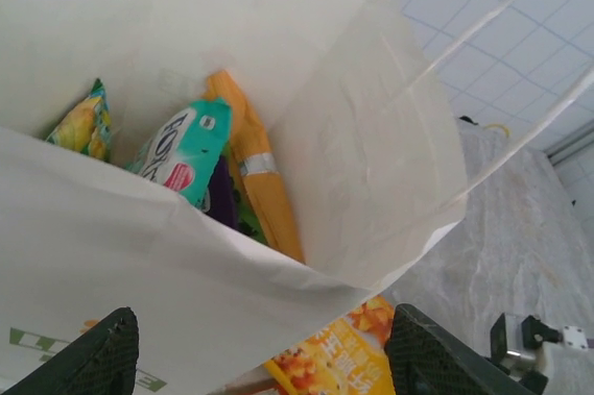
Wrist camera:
Input: Toward the teal snack packet at x=177, y=158: must the paper bag at x=58, y=237 shift left or right in the frame?
Output: right
Input: Which way must the yellow packet at x=335, y=372 move to reach the paper bag at x=58, y=237, left or right?
Output: left
Input: The paper bag at x=58, y=237 stays put while the teal snack packet at x=177, y=158 is moved to it. Is that move closer to the camera or farther from the camera?
Output: closer
Input: Against the yellow packet at x=335, y=372 as a reference, what is the depth of the paper bag at x=58, y=237 relative to the camera? Answer farther or closer.
Output: closer
